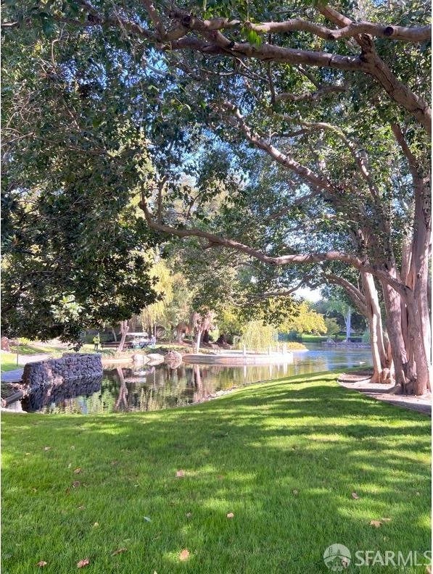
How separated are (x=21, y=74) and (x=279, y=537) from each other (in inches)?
221

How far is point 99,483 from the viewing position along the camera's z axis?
12.9 feet

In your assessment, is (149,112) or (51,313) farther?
(51,313)

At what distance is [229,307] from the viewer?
14305mm

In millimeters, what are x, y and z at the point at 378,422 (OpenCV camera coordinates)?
(2594, 2181, 6555)

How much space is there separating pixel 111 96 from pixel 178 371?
64.1 ft

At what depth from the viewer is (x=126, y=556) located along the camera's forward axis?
2.55 m

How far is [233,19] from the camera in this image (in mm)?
3885

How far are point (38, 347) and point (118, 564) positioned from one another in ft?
90.1

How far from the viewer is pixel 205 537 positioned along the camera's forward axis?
277cm

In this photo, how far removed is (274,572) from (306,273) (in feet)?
27.6

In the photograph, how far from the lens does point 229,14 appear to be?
329 centimetres

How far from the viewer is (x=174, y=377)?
20.0 m

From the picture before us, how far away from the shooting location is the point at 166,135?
4375 millimetres

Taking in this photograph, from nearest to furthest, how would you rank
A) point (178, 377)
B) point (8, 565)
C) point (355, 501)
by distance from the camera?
point (8, 565), point (355, 501), point (178, 377)

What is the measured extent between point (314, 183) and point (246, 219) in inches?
62.9

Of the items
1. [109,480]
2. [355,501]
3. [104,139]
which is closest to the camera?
[355,501]

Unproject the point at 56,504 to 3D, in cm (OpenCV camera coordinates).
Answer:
(-132, 180, 337)

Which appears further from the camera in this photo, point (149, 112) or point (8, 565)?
point (149, 112)

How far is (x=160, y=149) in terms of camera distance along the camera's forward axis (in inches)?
200

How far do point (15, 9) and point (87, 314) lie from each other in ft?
13.2

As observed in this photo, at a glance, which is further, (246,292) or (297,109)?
(246,292)

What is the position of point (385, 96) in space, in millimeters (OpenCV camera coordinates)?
(2261, -2557, 5469)
